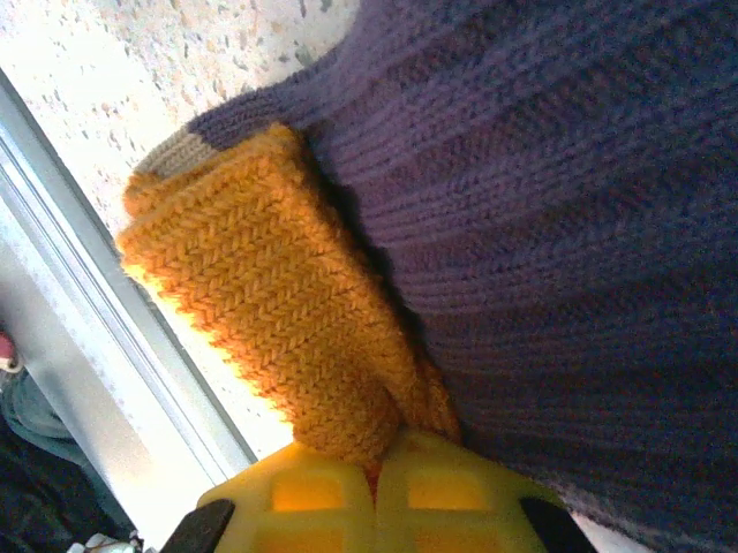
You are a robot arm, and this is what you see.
<question>Depth estimate for the thick orange cuff seen at 290,334, please.</question>
<answer>69 mm.</answer>
<question>Please tell me the depth of pixel 593,224 as seen from the camera.</question>
<answer>54 mm.</answer>
<question>How far away from the viewer does pixel 123,447 sit?</question>
<answer>389 mm.</answer>
<question>What depth does the camera see the dark purple ribbed fabric sock seen at 554,230 at?</question>
<answer>57 mm.</answer>
<question>Could you check which is nearer to the camera, pixel 507,389 or pixel 92,303?</question>
<answer>Pixel 507,389.</answer>
